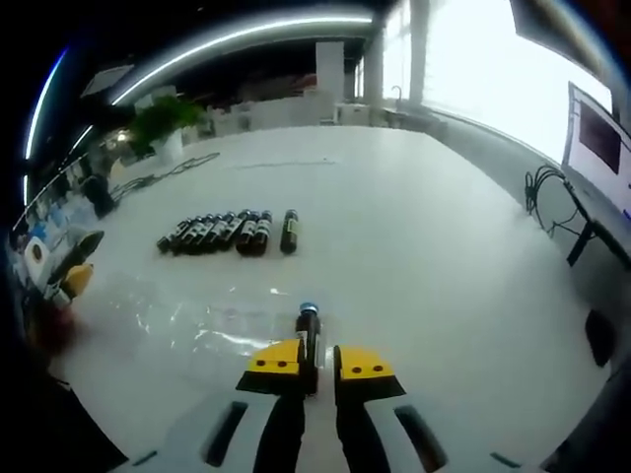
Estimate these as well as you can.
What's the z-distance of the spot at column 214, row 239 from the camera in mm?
~231 mm.
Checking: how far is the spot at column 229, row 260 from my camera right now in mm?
~217 mm.
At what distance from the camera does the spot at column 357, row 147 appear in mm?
~562 mm.
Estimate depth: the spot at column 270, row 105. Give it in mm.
~1158 mm.
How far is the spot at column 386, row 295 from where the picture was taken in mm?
~180 mm.
